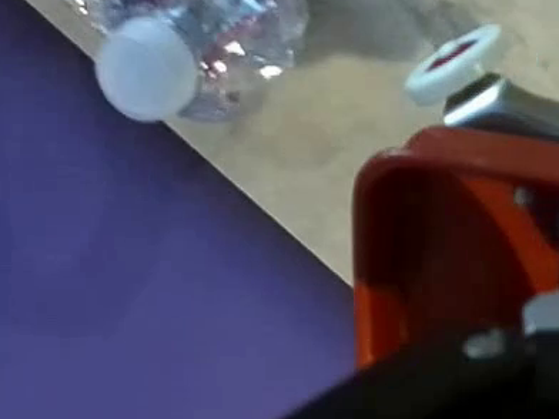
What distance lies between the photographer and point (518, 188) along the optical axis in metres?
0.153

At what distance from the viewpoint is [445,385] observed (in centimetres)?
11.2

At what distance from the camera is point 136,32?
31.3 cm

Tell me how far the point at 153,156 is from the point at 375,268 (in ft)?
0.805

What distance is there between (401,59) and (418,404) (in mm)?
237

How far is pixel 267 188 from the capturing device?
400 millimetres

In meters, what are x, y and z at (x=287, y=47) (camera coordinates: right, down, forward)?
(0.003, -0.052, 0.336)

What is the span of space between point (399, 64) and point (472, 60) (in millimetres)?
167

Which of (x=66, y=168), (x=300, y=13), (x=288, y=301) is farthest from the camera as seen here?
(x=288, y=301)

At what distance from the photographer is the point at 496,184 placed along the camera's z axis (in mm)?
154

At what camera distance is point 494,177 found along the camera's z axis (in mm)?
149

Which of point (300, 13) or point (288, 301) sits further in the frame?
point (288, 301)

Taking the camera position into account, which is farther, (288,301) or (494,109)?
(288,301)

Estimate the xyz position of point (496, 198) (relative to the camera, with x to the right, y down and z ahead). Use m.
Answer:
(0.033, -0.002, 0.156)

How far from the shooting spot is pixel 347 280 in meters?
0.413

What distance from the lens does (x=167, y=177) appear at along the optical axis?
15.94 inches

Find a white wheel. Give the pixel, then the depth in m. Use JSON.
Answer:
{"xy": [455, 63], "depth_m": 0.171}
